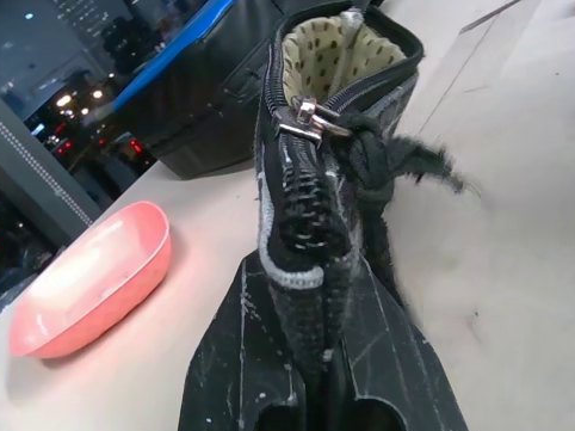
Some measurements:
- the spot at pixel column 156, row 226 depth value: 41 cm
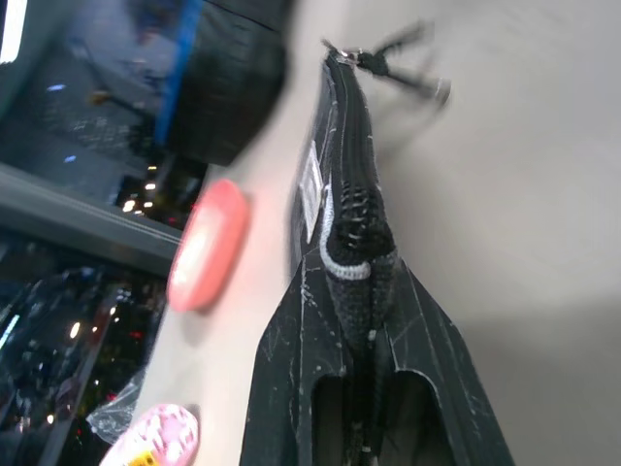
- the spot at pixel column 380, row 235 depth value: 6 cm
